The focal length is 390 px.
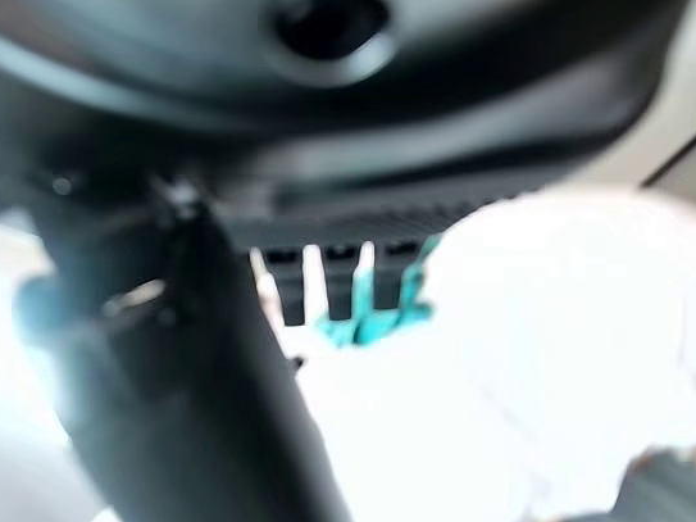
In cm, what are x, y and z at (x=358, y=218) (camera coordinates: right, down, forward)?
(0.2, -0.7, 6.8)

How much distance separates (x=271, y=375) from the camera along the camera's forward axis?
6.8 cm

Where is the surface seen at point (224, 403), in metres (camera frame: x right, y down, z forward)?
(-0.021, 0.024, 0.063)

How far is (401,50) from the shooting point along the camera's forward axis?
0.159ft

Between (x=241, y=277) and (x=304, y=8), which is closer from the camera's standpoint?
(x=304, y=8)

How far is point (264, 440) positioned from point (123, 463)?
23 millimetres

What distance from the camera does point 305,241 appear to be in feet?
0.251

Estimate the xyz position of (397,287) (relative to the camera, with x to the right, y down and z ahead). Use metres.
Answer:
(0.018, 0.010, 0.137)

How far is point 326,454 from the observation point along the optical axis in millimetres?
79

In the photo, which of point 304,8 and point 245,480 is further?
point 245,480

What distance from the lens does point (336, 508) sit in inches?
3.11

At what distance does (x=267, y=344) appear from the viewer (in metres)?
0.069

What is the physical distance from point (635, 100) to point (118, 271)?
77 mm

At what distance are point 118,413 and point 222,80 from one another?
52 mm

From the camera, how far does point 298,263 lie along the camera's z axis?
11.8cm

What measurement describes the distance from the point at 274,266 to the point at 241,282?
0.051 m

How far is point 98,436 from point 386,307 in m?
0.103

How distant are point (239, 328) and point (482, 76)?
0.051 metres

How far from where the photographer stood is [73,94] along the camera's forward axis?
4.6 cm

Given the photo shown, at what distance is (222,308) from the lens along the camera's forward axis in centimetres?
6.3

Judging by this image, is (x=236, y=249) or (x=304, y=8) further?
(x=236, y=249)
